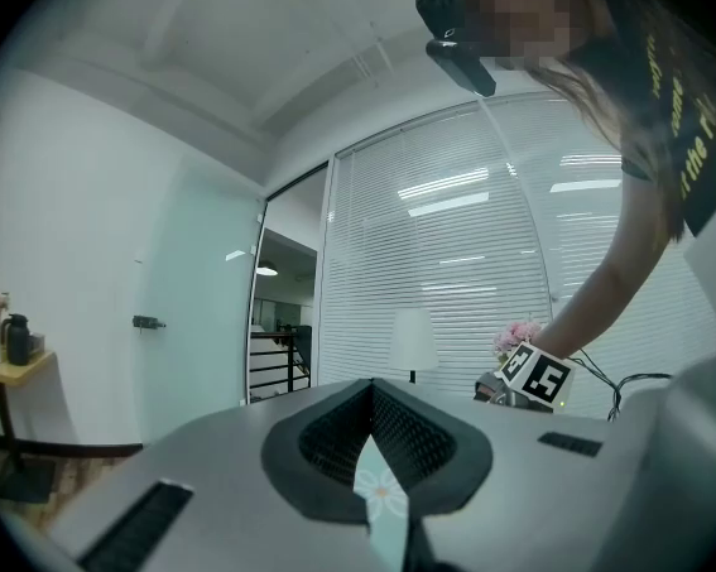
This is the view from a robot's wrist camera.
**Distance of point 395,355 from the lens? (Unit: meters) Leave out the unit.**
0.534

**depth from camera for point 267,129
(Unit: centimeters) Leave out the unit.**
195.8

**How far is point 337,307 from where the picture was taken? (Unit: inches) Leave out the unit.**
40.5

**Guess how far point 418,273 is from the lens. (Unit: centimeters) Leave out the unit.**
83.6

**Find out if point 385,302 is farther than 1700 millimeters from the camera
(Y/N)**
N

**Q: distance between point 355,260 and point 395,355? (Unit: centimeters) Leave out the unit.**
62.3

